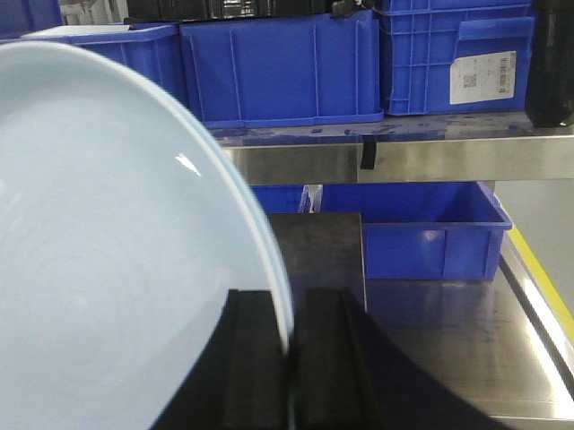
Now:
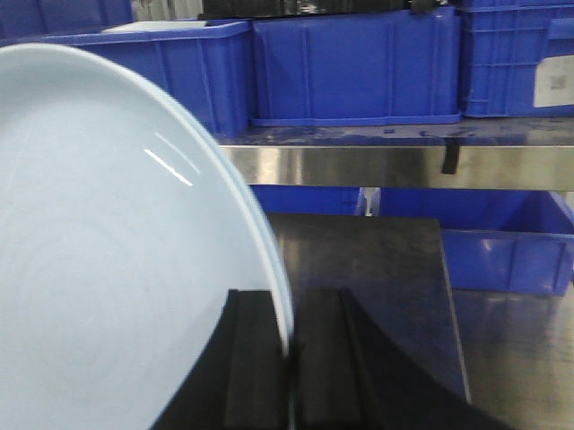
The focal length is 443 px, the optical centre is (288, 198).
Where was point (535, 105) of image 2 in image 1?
[451, 102]
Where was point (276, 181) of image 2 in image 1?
hidden
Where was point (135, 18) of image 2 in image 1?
[65, 22]
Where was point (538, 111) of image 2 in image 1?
[454, 108]
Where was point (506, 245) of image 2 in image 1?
[440, 235]
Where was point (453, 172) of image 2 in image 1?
[371, 167]
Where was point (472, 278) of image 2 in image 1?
[409, 268]
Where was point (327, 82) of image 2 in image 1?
[257, 84]
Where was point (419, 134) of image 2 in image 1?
[344, 133]
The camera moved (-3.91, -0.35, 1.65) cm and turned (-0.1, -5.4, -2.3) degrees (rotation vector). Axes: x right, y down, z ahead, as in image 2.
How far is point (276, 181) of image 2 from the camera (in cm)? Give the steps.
In image 1: hidden, so can't triangulate
Estimated depth ≈ 63.7 cm
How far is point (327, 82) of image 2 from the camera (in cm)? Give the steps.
In image 1: (257, 84)
Lens distortion: small
With the camera's turn undone = (257, 84) rotated by (0.1, 5.4, 2.3) degrees = (303, 83)
Parallax in x = 303 - 327 = -24 px
Pixels from centre = 303 - 288 = 15 px
Depth = (focal length · move right - pixels from centre · move ahead) / parallax = (443 · (-3.91) - 15 · 1.65) / (-24) = (-1732.13 - 24.75) / (-24) = -1756.88 / (-24) = 73.2 cm
